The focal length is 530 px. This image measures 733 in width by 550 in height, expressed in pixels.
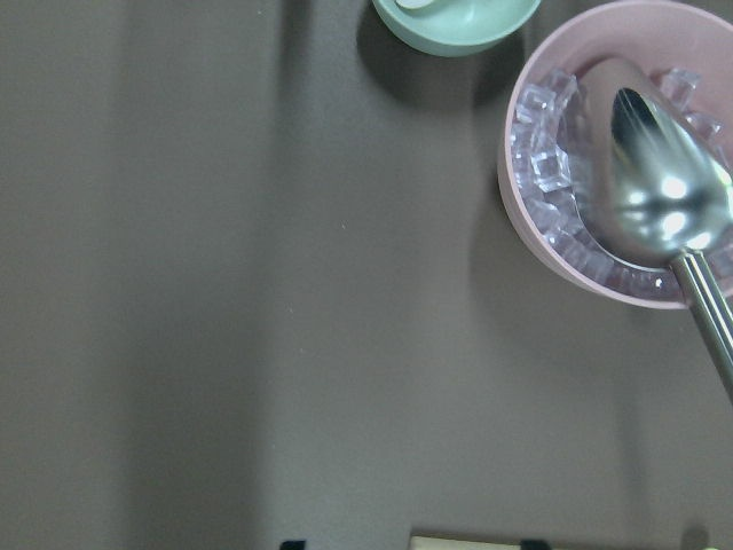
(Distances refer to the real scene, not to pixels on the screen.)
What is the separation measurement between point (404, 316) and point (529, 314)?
0.09 m

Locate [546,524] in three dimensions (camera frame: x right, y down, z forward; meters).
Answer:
(0.130, 0.182, 0.383)

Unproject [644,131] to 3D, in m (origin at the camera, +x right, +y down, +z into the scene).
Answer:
(0.162, -0.083, 0.309)

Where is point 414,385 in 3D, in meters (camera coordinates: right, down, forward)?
(0.033, 0.081, 0.383)

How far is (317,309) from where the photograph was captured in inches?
14.99

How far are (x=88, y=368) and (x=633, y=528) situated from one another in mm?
407

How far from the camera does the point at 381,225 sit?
1.277 feet

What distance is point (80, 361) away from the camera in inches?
14.32

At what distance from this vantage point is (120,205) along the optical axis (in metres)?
0.37

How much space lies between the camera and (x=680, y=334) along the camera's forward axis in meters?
0.40

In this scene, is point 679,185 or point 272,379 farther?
point 272,379

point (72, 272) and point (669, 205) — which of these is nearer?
point (669, 205)

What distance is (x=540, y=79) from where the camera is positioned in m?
0.35

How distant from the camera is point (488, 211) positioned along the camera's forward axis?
15.64 inches

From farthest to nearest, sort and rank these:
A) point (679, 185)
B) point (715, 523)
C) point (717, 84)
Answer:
1. point (715, 523)
2. point (717, 84)
3. point (679, 185)

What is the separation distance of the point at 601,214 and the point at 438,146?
13.0cm

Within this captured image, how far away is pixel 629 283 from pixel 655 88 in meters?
0.12

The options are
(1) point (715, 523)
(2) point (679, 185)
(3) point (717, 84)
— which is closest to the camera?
(2) point (679, 185)

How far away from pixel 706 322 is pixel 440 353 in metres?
0.17

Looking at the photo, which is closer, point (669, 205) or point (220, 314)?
point (669, 205)

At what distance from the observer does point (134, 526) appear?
1.178 feet

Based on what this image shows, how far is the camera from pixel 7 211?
36.7cm

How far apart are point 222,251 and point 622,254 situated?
266 mm
